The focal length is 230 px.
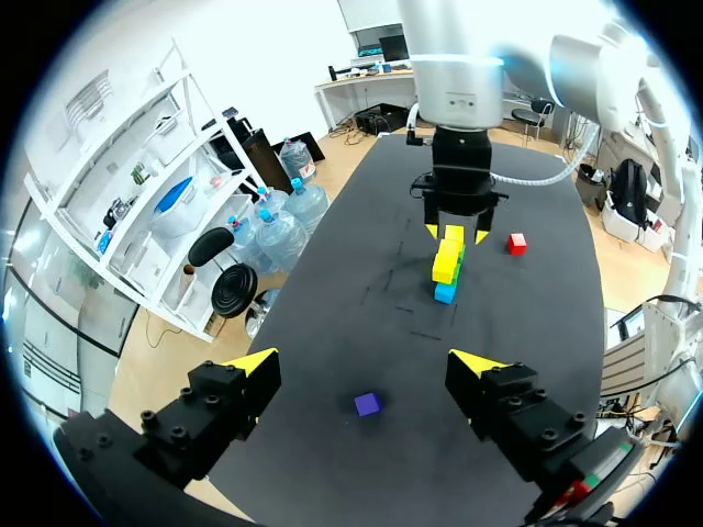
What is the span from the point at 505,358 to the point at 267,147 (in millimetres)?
1957

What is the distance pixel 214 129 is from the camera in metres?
1.003

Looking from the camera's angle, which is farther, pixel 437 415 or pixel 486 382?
pixel 437 415

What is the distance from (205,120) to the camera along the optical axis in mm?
1264

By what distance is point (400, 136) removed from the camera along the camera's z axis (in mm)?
737

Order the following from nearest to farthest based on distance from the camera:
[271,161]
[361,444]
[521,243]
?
[361,444] < [521,243] < [271,161]

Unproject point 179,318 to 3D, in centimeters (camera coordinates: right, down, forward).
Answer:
(-114.7, 31.8, 109.7)

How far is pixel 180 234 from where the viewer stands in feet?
3.601

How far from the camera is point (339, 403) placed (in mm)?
325

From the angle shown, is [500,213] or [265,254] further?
[265,254]

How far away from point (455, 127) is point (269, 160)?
1809 millimetres

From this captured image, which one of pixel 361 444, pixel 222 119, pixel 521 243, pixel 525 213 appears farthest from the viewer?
pixel 222 119

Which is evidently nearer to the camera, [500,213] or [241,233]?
[500,213]

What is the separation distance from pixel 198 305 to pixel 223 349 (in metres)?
0.342

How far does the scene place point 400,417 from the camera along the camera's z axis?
0.292m

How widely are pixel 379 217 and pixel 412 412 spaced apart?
40.7cm

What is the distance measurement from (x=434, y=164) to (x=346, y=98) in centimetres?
328.4

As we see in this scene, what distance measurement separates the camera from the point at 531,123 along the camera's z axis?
47.78 inches

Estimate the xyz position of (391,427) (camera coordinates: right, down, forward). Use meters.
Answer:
(0.044, 0.239, 0.286)

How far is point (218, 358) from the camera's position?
1.265m

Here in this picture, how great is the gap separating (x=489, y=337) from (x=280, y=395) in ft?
1.218

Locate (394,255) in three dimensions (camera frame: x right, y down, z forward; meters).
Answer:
(0.065, -0.026, 0.457)

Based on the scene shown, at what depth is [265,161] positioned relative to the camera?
1.588m
